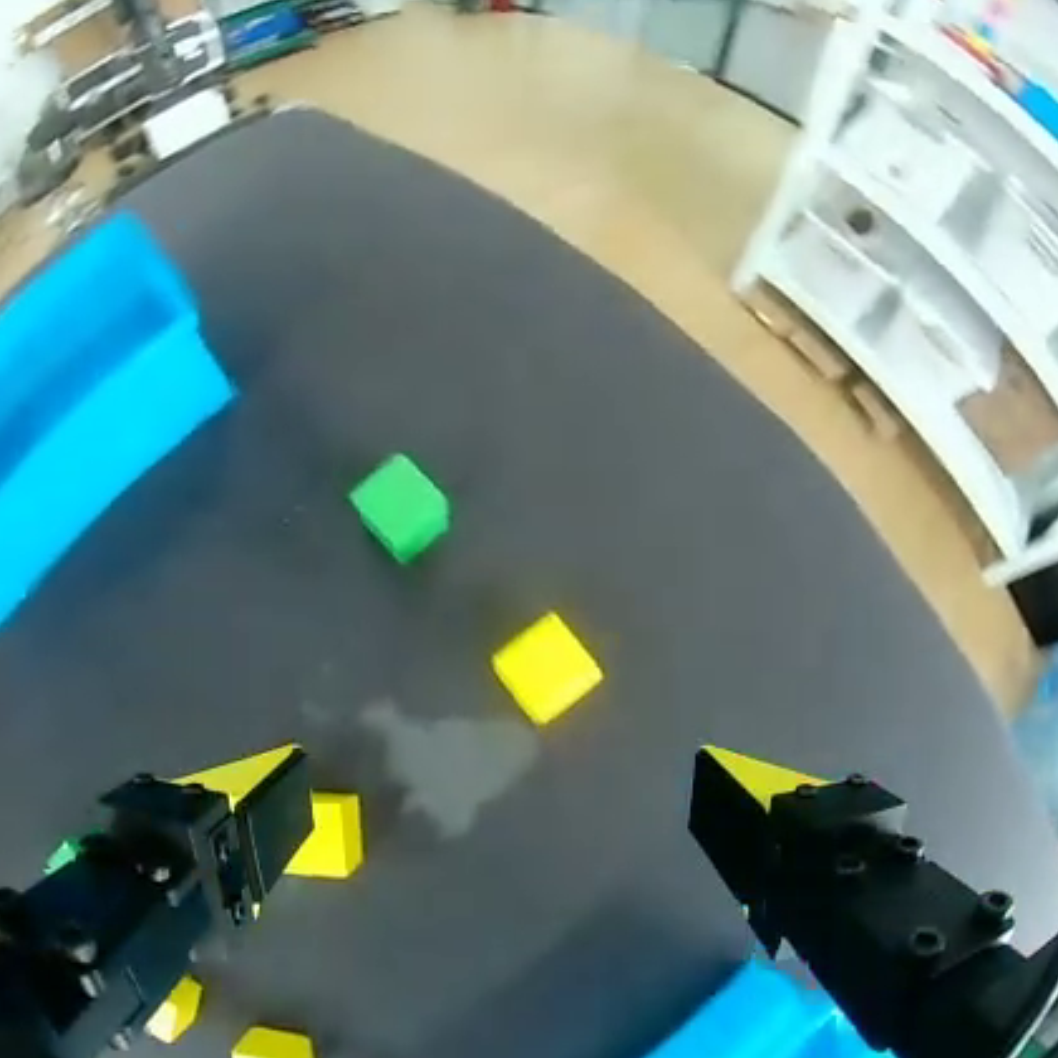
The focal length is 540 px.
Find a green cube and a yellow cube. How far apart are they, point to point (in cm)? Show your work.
Green cube: at (399, 505), depth ≈ 21.2 cm
Yellow cube: at (545, 668), depth ≈ 19.4 cm
Gap in the image plane ≈ 8.6 cm
Depth gap = 21.2 - 19.4 = 1.8 cm
Distance = √(gap in the image plane² + depth gap²) = √(8.6² + 1.8²) = 8.8 cm
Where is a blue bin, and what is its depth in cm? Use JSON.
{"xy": [91, 371], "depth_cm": 25.9}
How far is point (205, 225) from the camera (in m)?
0.31
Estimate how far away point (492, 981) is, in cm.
18.0
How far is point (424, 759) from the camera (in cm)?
20.9
